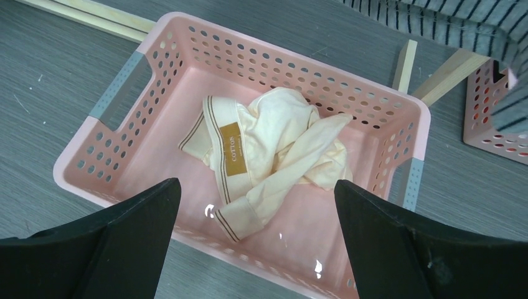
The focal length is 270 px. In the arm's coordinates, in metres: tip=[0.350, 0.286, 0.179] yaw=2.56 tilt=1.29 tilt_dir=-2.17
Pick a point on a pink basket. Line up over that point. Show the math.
Pink basket: pixel (398, 106)
Going straight down, the gripper lands at: (250, 221)
Gap right in the picture ~ 0.153 m
Gap up in the picture ~ 0.113 m
Picture right, in the arm's axes = (cos(yaw), sin(yaw)) = (cos(2.56), sin(2.56)) = (-0.836, 0.549)
Picture up, in the arm's axes = (-sin(yaw), cos(yaw)) = (-0.549, -0.836)
Move = gap right * picture right + gap up * picture up = 0.153 * (-0.836, 0.549) + 0.113 * (-0.549, -0.836) = (-0.190, -0.010) m
Goal = tip + move = (0.350, 0.286) + (-0.190, -0.010) = (0.160, 0.276) m
Distance to move = sqrt((-0.190)**2 + (-0.010)**2) = 0.190 m
Lined up to begin with (within 0.02 m)? 0.190 >= 0.02, so no
